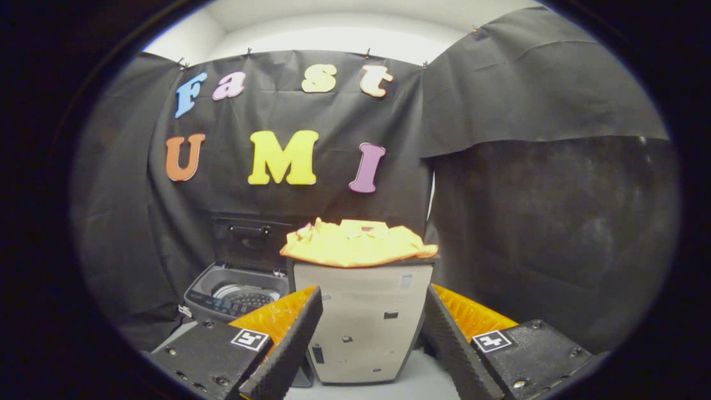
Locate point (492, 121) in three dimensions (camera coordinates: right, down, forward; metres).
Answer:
(0.456, -0.317, 0.536)

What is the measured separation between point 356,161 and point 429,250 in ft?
2.32

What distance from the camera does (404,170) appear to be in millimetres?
1064

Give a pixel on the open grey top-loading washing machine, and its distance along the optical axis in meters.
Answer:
[236, 292], 0.594 meters

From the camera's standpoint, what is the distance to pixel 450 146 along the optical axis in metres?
0.79

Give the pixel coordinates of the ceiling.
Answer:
[348,14]

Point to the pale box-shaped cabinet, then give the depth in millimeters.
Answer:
(366, 321), 456 millimeters

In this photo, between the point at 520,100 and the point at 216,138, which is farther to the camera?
the point at 216,138

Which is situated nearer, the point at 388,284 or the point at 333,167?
the point at 388,284

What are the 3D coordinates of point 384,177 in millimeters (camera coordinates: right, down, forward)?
(151, -135, 1084)

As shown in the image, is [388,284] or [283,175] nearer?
[388,284]

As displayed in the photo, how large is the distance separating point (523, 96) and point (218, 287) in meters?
1.33

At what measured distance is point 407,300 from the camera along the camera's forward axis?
0.47m

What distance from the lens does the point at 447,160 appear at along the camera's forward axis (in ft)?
2.95

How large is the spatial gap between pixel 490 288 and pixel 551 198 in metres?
0.45

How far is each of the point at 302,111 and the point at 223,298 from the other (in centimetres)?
104.2

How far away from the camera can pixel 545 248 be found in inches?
14.94

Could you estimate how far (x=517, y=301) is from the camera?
1.437 feet

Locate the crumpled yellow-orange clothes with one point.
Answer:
[357, 244]

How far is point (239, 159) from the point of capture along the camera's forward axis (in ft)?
3.13

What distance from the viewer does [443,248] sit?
3.050 feet
